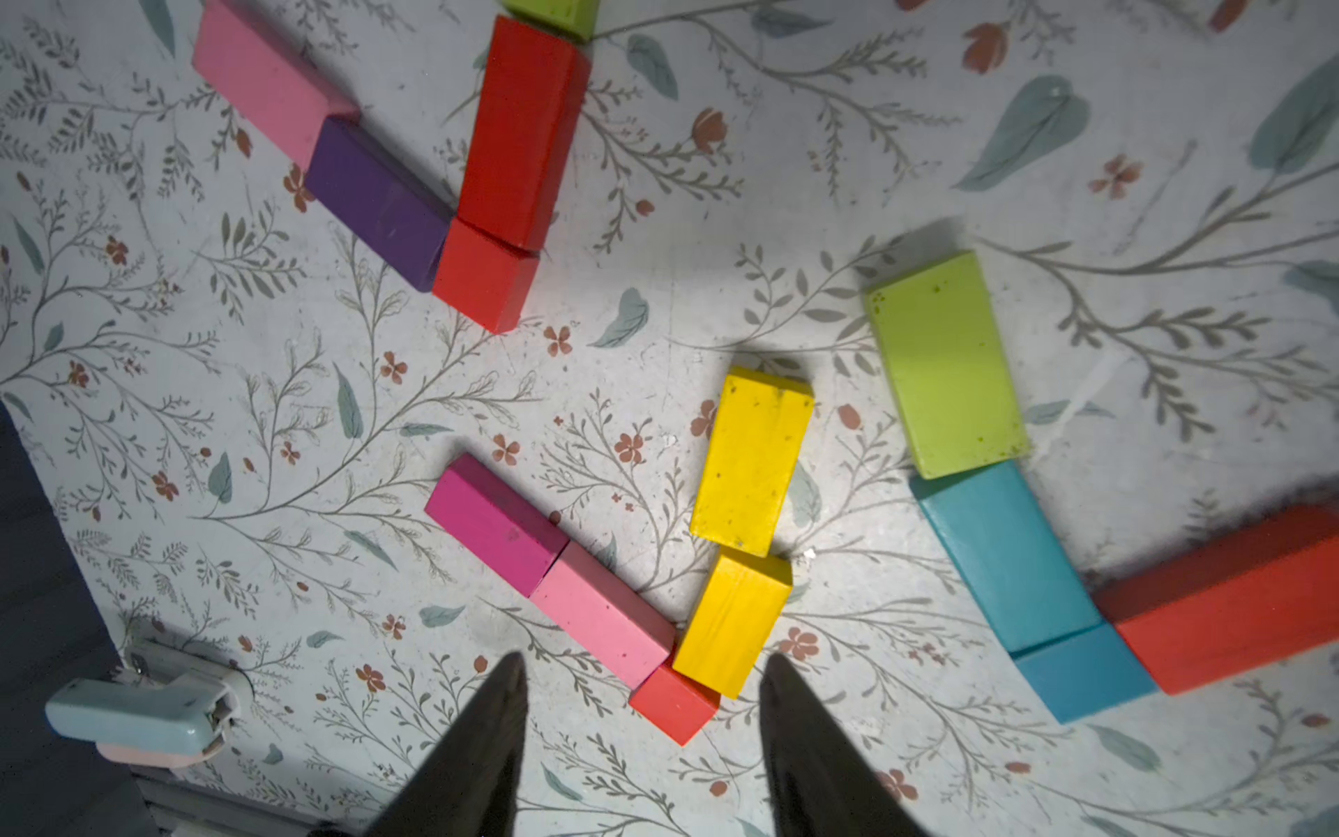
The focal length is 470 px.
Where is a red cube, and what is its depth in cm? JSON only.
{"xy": [537, 74], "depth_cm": 14.7}
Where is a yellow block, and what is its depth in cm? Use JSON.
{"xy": [746, 594], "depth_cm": 17.9}
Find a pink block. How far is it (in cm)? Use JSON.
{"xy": [248, 62], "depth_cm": 17.2}
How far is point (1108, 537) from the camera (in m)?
0.15
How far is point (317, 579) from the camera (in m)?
0.26
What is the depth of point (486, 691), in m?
0.08
